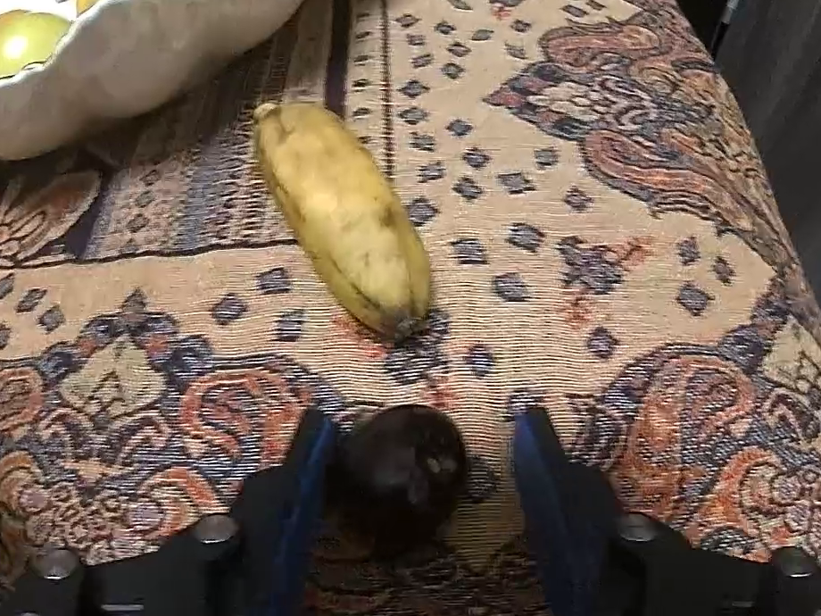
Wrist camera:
hey, in this photo is the dark round fruit @ 397,472 on the left or right side of the patterned cloth @ 110,331? Return JSON.

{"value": "right"}

To get to the dark round fruit @ 397,472, must the bowl @ 139,45 move right or left in the picture? Return JSON.

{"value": "right"}

If the patterned cloth @ 110,331 were picked up and set down at the banana, which way would it have moved across the image: left or right? Return JSON.

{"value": "right"}

In the image, to move the banana to the dark round fruit @ 397,472, is the direction down or up? Return JSON.

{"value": "down"}

Does the banana come in wider than 1.1 cm? Return JSON.

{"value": true}

For the bowl @ 139,45 to reach the patterned cloth @ 110,331, which vertical direction in the image does it need to move? Return JSON.

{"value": "down"}

